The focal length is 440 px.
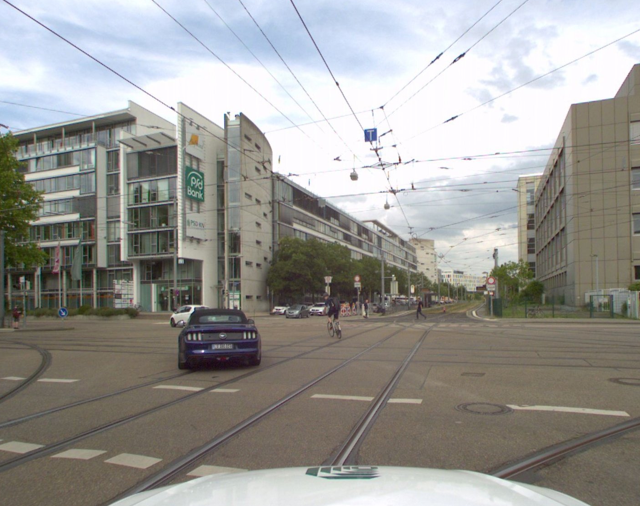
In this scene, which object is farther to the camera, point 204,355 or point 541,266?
point 541,266

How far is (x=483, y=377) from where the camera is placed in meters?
8.27

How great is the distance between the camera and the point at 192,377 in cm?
907

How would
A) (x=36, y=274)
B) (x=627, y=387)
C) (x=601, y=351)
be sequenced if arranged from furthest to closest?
(x=36, y=274) → (x=601, y=351) → (x=627, y=387)

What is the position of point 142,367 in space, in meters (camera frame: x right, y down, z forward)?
(-4.29, 2.75, 10.57)

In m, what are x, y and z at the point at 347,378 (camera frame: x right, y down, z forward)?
(0.55, 2.48, 8.57)

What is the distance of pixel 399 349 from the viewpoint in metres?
13.7

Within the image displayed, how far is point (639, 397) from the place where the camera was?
6.31m

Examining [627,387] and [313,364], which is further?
[313,364]

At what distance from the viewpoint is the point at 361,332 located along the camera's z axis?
2167cm

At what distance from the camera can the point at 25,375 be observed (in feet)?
32.6

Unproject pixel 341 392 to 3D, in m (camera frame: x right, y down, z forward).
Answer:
(0.37, 2.31, 7.17)

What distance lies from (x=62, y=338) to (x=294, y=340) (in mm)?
11779

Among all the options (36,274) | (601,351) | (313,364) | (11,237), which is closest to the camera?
(313,364)

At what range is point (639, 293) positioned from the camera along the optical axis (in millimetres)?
29038

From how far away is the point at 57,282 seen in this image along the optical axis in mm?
51511

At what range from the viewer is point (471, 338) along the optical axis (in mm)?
16756

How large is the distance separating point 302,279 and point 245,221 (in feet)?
33.8

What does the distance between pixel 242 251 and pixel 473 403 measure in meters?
50.9

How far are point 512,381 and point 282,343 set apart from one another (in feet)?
32.6

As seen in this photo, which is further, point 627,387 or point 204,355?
point 204,355

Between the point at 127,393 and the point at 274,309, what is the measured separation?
50326 millimetres

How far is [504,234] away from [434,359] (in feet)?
67.4
